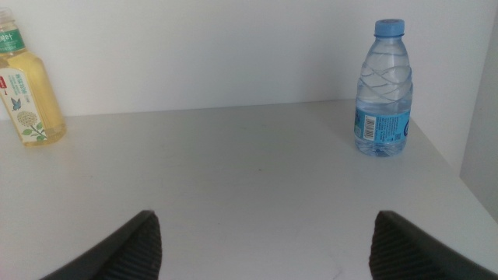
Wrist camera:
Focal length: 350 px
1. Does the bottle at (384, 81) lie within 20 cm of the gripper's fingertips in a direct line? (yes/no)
No.
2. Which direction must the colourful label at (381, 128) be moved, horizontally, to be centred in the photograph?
Left.
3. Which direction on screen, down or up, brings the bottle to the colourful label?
Down.
